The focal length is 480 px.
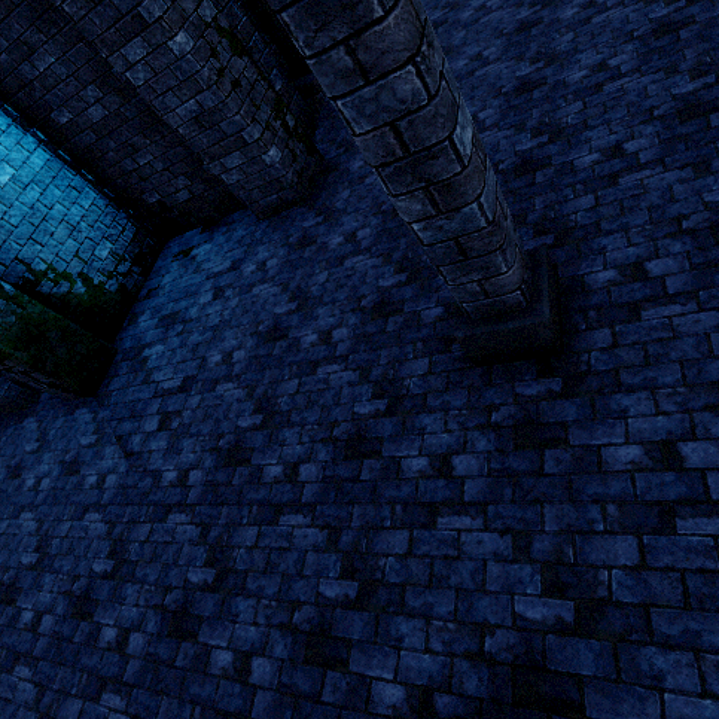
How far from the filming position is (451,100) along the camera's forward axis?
7.76 ft

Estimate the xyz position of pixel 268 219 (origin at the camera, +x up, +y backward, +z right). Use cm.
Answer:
(214, -737, -136)

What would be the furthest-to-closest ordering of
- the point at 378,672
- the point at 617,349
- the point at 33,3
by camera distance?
the point at 33,3
the point at 617,349
the point at 378,672

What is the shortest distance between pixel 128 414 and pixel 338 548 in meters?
4.09

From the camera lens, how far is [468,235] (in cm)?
283

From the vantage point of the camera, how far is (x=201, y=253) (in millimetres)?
8029

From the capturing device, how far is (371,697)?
120 inches

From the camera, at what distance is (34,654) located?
502cm

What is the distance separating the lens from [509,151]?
515 cm

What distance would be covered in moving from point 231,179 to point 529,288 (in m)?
5.14

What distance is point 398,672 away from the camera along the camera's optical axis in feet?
9.97

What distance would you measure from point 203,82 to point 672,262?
5410 mm

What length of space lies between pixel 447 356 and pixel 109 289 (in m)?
6.29

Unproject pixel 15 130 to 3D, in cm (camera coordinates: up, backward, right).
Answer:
(331, -723, -493)

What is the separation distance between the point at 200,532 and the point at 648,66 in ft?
21.2

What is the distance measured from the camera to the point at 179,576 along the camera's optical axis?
14.8 ft

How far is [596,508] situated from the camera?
2880mm

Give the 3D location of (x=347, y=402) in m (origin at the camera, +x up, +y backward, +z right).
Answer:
(-0.41, -4.50, -0.10)

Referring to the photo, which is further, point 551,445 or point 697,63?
point 697,63

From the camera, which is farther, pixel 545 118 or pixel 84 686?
pixel 545 118

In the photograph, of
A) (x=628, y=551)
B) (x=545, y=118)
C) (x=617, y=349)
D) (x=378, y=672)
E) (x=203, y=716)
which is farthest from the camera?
(x=545, y=118)

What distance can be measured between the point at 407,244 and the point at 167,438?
11.7 ft

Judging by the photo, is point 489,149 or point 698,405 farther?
point 489,149
